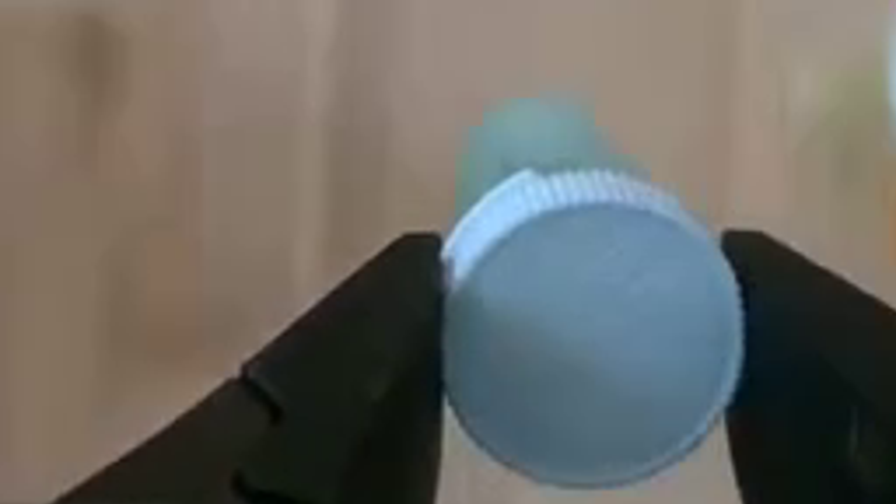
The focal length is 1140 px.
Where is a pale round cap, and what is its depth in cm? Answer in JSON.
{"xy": [586, 327], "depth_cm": 9.4}
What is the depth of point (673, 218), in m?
0.093
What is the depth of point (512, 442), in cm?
9.5
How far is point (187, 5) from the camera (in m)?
0.250
